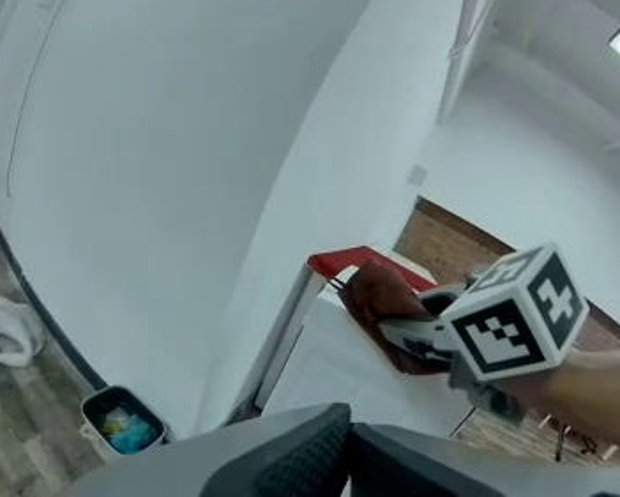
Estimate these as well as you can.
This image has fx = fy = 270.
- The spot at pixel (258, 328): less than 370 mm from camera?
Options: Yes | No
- No
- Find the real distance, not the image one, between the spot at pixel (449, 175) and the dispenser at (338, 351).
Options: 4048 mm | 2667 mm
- 2667 mm
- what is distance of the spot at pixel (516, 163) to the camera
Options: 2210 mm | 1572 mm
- 2210 mm
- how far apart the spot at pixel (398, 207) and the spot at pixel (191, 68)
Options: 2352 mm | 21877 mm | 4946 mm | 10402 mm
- 2352 mm
